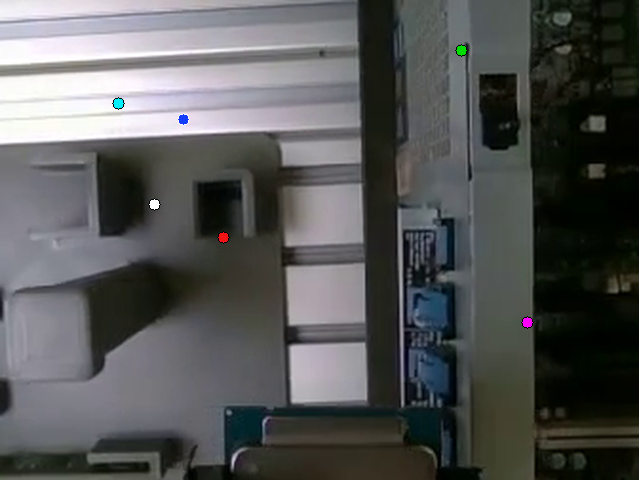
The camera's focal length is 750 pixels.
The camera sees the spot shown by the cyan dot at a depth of 37.1 centimeters.
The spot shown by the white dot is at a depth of 36.7 centimeters.
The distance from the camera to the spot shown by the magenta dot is 20.3 centimeters.
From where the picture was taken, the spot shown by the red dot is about 36.2 centimeters away.
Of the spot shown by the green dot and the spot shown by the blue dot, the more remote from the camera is the spot shown by the blue dot.
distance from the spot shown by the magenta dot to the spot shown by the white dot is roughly 21.7 centimeters
